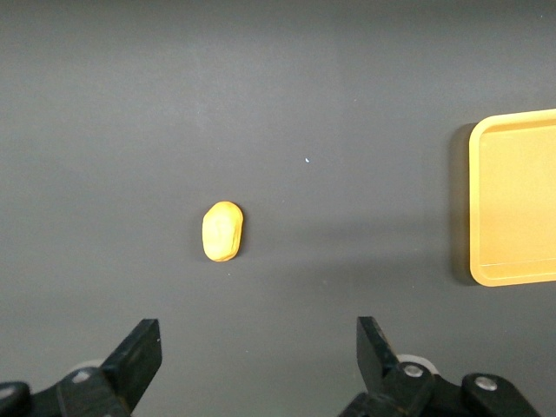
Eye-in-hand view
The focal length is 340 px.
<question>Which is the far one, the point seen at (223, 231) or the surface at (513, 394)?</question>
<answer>point seen at (223, 231)</answer>
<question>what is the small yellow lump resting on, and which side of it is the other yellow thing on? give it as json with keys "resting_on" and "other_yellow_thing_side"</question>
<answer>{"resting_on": "grey surface", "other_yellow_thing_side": "right"}</answer>
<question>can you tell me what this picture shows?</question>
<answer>a robot gripper's two black fingers reach over a plain grey surface holding a small rounded yellow object and a yellow tray that's partly out of view.</answer>
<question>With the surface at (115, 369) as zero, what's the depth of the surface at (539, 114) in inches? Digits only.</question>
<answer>14.7</answer>
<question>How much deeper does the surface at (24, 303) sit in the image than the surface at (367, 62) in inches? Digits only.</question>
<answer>3.0</answer>
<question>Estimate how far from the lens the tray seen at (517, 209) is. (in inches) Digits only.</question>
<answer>20.8</answer>
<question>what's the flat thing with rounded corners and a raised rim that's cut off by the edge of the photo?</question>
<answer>it looks like a shallow yellow plastic tray.</answer>
